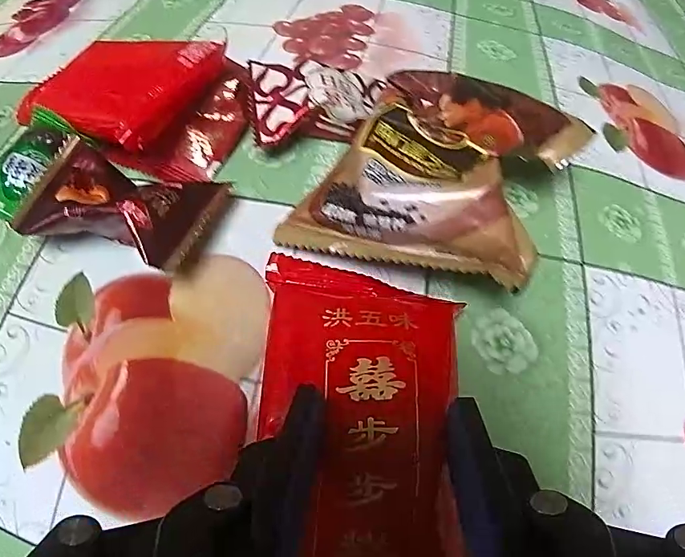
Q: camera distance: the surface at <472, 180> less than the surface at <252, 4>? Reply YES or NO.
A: YES
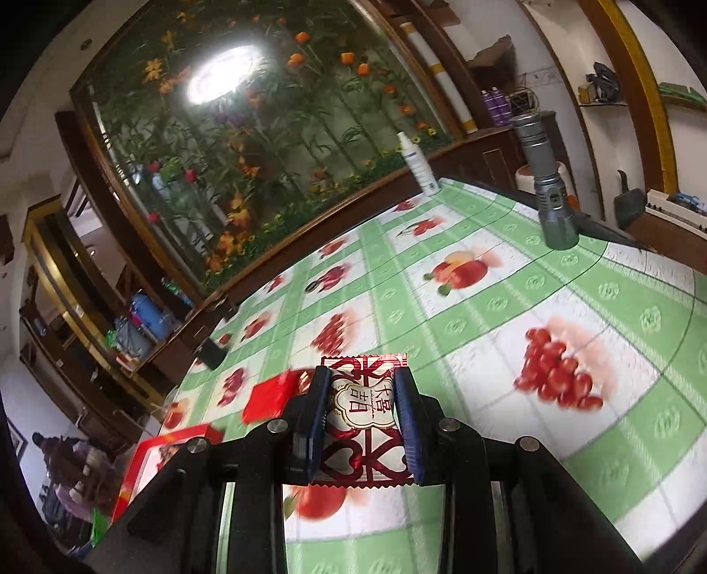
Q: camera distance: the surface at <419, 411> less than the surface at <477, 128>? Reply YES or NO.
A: YES
